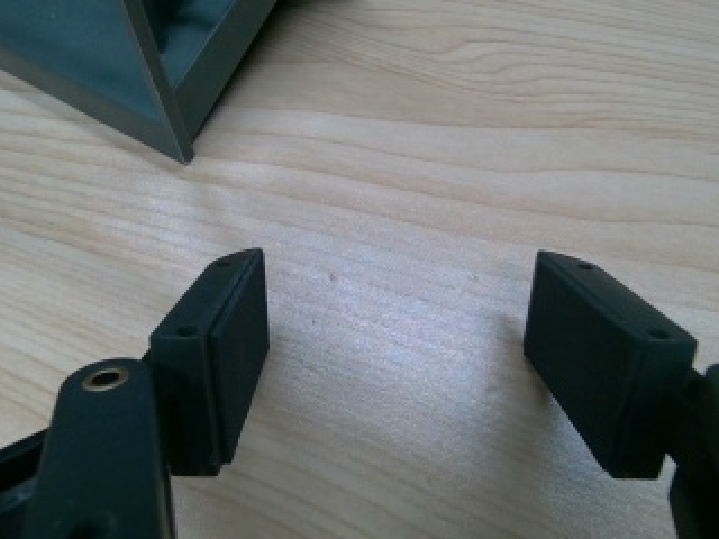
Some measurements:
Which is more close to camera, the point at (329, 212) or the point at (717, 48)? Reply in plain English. The point at (329, 212), it seems.
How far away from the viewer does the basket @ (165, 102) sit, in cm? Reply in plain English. 11.4 centimeters or so.
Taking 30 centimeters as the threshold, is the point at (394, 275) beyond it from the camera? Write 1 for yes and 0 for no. 0
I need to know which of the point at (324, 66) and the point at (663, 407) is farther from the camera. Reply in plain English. Looks like the point at (324, 66).
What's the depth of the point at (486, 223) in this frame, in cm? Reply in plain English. The camera is 12.2 centimeters from the point at (486, 223).
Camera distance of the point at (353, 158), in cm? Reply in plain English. Approximately 13.2 centimeters.
